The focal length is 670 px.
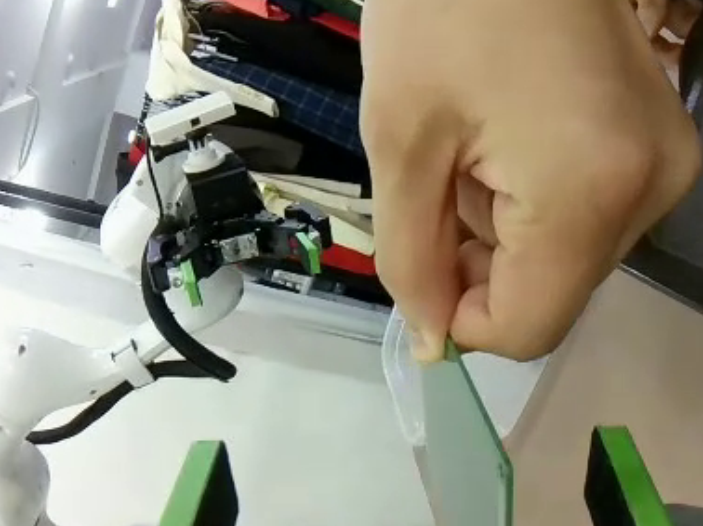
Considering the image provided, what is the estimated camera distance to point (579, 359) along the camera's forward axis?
56.1cm

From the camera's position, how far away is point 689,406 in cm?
41.0

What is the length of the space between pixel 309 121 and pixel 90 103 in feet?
13.331

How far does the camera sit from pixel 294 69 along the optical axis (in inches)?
64.43

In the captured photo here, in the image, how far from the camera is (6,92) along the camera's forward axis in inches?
132.99

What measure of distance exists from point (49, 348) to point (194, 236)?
0.958ft

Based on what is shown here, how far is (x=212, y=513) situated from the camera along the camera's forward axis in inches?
4.97

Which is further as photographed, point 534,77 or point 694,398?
point 694,398

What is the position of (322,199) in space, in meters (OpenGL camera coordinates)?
(-0.080, 0.174, -1.848)

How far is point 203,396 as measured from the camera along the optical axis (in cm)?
182.3

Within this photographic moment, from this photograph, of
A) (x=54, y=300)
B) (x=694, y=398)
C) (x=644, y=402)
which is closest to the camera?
(x=694, y=398)

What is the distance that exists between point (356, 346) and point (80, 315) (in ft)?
2.824

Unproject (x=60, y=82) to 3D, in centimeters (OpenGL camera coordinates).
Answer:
(-201.7, 122.7, -423.5)

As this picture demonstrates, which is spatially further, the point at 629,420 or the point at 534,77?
the point at 629,420

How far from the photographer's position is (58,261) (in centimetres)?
193.2

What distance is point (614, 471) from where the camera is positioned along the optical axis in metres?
0.117

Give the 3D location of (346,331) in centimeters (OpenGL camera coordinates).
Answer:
(-1.7, -22.7, -221.8)

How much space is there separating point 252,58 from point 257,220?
3.955ft

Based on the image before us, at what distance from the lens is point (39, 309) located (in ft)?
5.516

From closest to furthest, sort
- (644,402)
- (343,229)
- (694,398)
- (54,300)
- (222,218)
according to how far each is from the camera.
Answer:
(694,398), (644,402), (222,218), (54,300), (343,229)

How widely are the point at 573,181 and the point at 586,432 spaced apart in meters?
0.415

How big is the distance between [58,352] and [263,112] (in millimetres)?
1106
